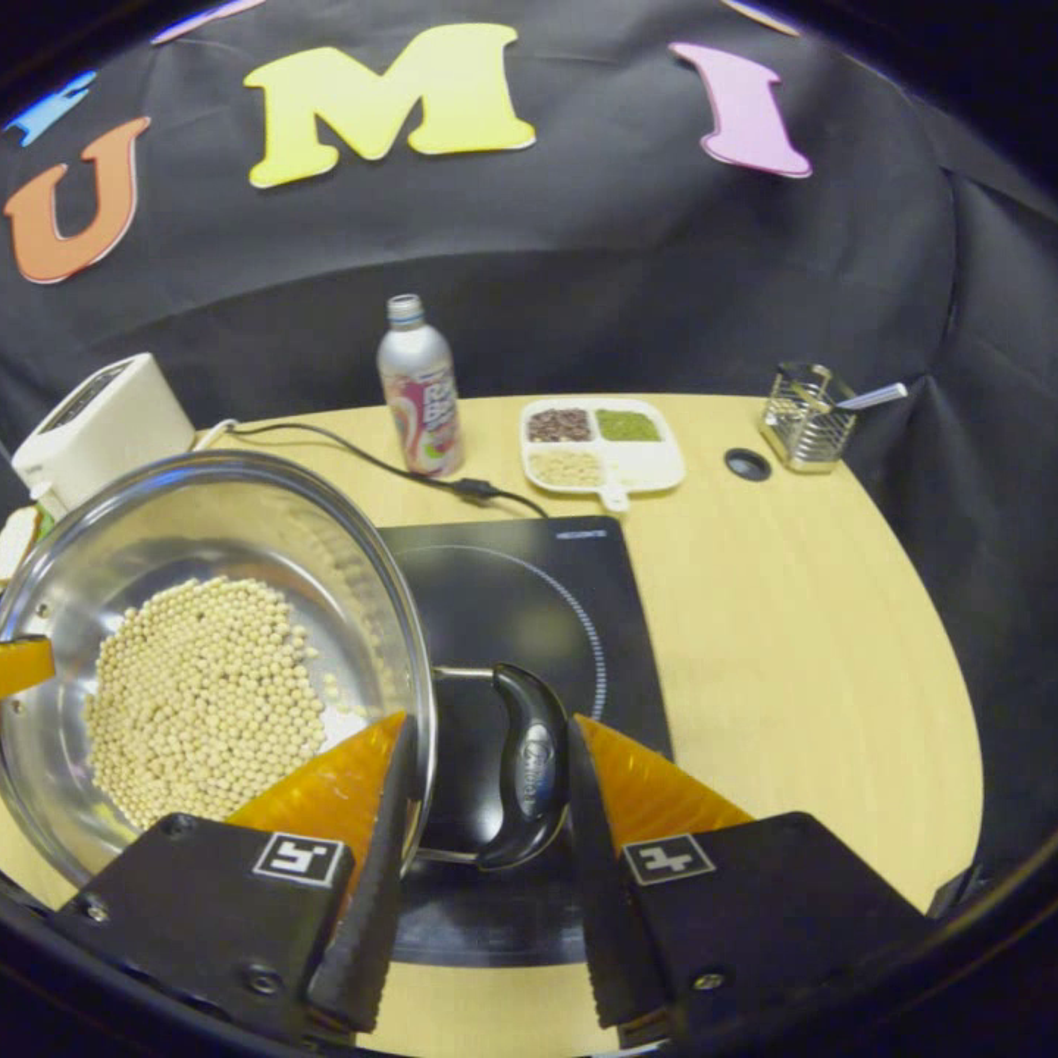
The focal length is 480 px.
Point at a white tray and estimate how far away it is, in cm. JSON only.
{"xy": [644, 468], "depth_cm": 43.8}
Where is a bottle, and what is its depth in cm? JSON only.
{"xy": [415, 354], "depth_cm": 37.1}
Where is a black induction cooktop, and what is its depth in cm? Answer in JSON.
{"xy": [526, 597], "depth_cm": 31.0}
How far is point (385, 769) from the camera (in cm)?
10.4
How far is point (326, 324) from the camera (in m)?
0.591
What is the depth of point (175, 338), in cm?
57.3
